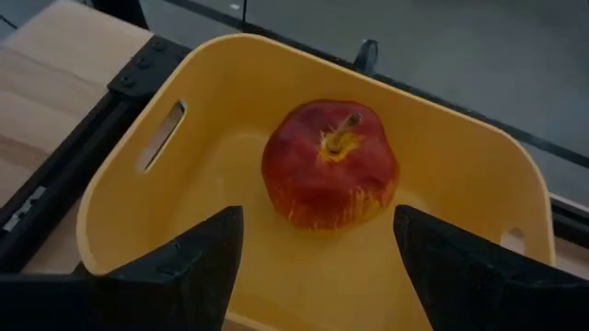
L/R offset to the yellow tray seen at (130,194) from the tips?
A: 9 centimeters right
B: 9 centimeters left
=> B
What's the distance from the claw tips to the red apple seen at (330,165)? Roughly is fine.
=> 4 centimeters
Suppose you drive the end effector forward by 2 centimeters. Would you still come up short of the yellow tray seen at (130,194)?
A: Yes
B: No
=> A
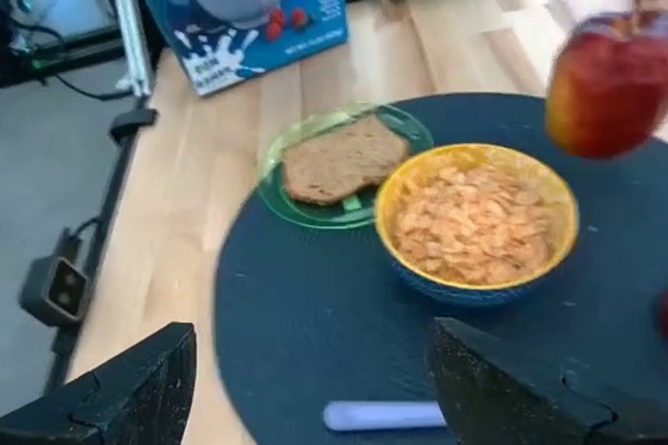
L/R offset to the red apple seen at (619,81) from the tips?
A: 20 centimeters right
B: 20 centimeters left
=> A
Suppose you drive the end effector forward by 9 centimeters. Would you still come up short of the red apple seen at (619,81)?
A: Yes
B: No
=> A
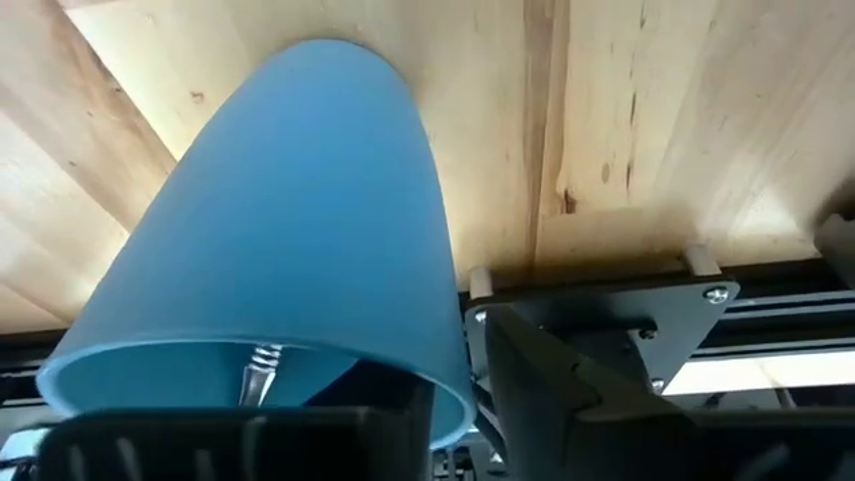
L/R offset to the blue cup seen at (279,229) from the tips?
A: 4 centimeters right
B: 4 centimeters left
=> B
